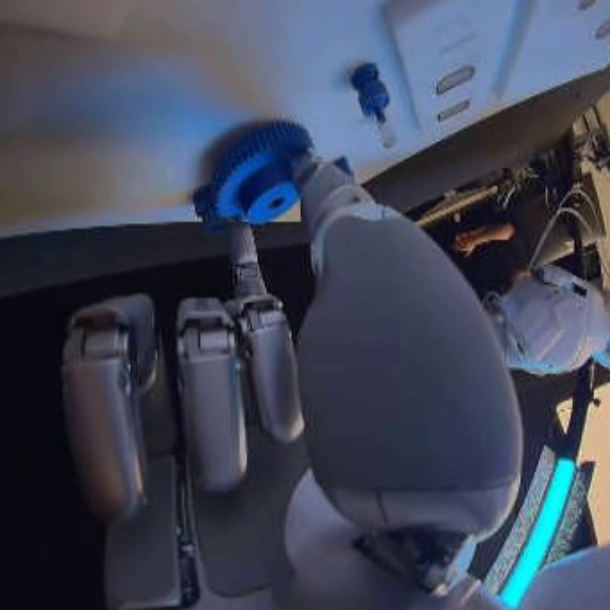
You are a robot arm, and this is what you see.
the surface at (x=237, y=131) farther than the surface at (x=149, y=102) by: 3.7 cm
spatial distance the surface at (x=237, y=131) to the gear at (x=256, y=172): 2.3 cm
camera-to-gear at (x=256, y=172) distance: 11.9 cm
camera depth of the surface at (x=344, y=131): 13.3 cm
